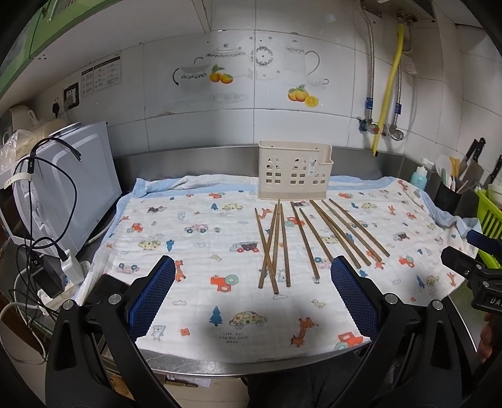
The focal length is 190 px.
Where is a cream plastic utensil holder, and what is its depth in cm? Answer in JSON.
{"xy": [294, 169], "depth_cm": 46.5}
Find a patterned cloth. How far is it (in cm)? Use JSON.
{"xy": [194, 238], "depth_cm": 37.6}
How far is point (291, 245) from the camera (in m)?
0.366
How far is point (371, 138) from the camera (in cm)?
59.6
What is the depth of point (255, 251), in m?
0.353
